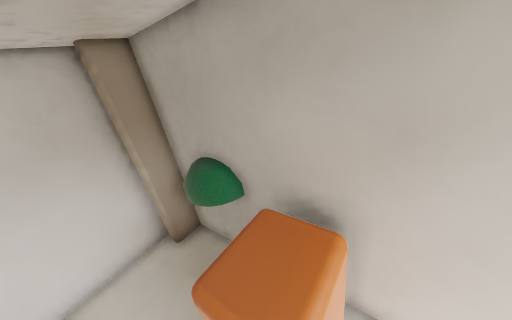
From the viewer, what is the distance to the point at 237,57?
0.244 metres

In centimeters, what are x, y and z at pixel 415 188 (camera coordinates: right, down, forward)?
(15.7, 2.8, 19.1)

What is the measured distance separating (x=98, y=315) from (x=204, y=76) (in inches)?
19.94

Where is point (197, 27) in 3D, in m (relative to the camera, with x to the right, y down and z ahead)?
(-0.078, -0.177, 0.259)

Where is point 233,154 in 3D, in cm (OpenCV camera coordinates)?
(-3.9, -1.0, 33.6)

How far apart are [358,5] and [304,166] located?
16.9cm

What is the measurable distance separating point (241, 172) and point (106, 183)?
12.22 inches

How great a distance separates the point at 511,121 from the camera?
0.446 ft

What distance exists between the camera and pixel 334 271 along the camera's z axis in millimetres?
182

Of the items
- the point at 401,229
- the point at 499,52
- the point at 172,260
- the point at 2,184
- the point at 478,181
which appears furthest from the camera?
the point at 172,260

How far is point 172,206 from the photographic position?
1.610ft

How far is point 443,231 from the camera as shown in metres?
0.194

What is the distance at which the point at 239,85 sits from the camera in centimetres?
26.1

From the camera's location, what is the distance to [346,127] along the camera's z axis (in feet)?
0.669

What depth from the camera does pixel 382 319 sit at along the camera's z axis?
30.3cm

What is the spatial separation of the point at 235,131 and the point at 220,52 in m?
0.110

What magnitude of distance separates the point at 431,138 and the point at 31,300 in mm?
655

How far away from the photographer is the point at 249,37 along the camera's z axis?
222 mm

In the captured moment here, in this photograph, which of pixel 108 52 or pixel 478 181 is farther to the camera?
pixel 108 52

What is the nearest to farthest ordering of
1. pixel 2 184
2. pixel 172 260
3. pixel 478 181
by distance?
pixel 478 181 < pixel 2 184 < pixel 172 260

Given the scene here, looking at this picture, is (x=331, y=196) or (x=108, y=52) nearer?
(x=331, y=196)

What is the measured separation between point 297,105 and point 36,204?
474mm

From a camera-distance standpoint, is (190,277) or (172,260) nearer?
(190,277)
